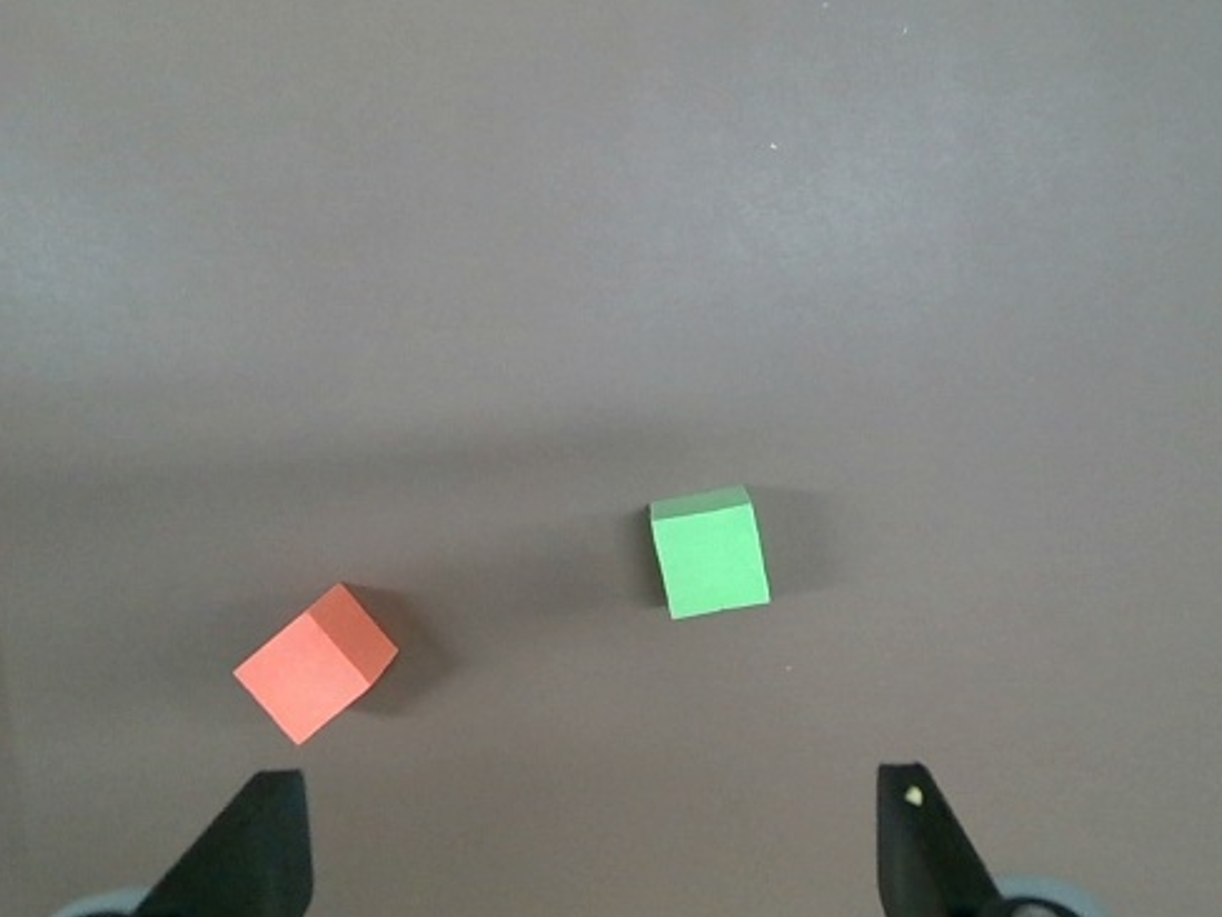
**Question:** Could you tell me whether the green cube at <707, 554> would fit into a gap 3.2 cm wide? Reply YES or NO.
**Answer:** NO

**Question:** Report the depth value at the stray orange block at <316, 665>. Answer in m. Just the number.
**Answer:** 0.570

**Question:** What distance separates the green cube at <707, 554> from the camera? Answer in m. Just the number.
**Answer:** 0.558

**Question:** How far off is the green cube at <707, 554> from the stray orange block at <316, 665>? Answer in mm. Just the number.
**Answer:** 240

